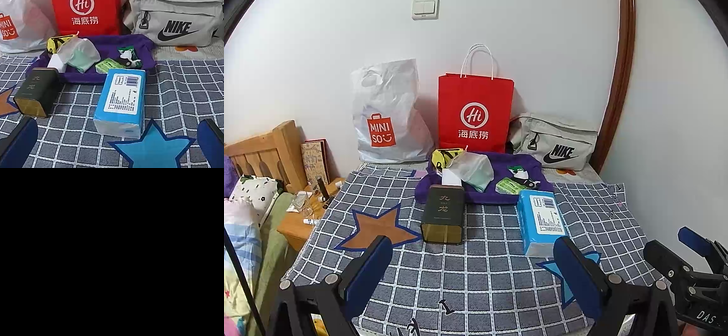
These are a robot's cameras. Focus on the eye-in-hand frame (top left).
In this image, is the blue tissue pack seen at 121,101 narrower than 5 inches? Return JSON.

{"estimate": true}

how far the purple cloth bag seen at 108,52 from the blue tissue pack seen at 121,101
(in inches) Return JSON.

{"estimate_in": 10.8}

